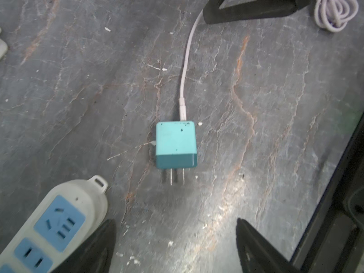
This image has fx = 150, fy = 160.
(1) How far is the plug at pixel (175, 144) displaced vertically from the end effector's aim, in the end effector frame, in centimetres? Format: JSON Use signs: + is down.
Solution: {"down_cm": -1.5}
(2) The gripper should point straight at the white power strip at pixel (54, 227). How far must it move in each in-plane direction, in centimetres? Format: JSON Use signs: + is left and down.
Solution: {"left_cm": 10.7, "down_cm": 3.8}
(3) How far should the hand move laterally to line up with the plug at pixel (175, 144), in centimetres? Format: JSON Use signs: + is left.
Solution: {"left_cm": -0.1}
